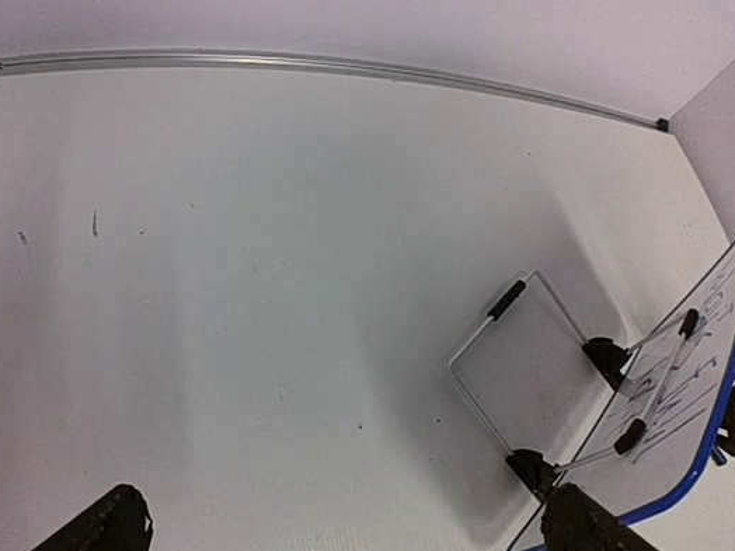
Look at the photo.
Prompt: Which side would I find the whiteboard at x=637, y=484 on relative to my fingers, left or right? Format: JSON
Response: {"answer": "right"}

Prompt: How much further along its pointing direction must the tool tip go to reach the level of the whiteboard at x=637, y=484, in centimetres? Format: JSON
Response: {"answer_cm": 7.1}

